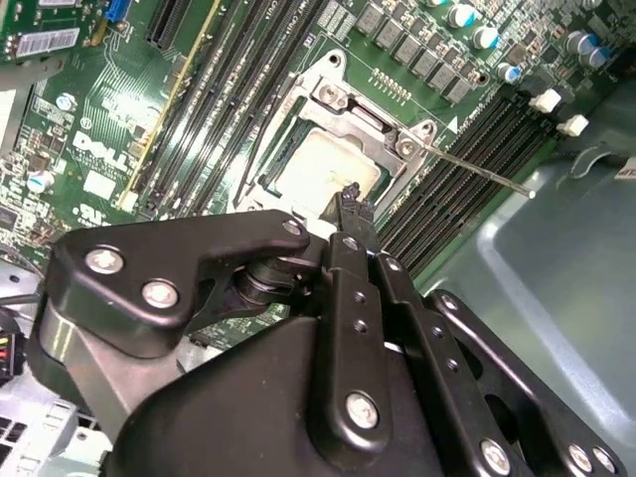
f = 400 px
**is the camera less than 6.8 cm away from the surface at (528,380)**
No.

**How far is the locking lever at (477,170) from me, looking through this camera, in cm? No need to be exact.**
15 cm.

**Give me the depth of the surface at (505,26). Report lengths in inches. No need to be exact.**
7 in.

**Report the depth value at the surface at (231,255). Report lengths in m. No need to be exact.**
0.09 m.

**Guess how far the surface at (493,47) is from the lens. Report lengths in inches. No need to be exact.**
7 in.

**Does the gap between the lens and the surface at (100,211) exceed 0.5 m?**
No.

